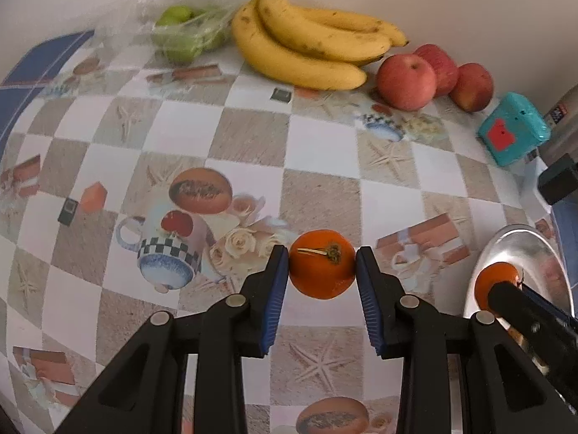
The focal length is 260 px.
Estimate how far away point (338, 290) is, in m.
0.12
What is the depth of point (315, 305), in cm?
16.6
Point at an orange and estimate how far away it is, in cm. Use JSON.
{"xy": [322, 272], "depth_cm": 11.6}
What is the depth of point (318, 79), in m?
0.26
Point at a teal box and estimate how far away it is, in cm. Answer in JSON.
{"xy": [515, 129], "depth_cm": 26.1}
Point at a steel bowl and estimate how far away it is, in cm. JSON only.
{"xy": [519, 246], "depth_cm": 21.9}
